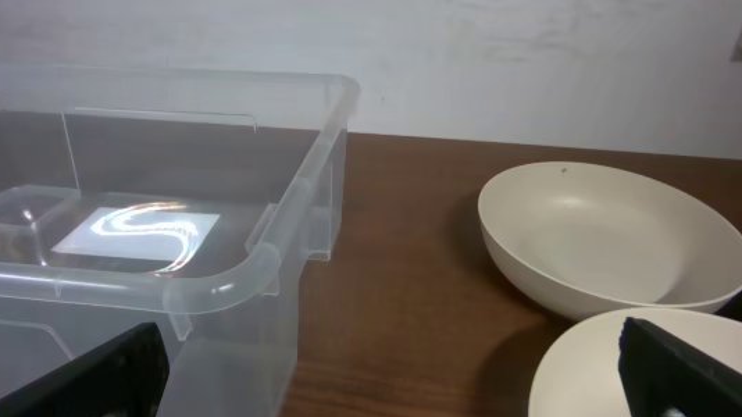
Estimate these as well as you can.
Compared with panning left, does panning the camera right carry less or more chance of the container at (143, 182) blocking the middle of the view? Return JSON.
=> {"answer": "less"}
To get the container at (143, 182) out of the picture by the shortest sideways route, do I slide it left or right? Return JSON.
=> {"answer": "left"}
